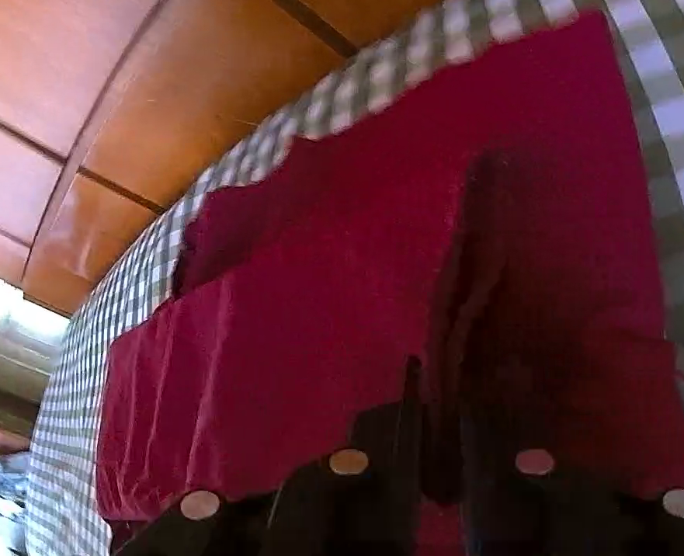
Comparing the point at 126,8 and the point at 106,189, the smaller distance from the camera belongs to the point at 126,8.
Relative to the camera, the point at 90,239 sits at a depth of 66.9 cm.
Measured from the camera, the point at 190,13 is 32.4 cm away.
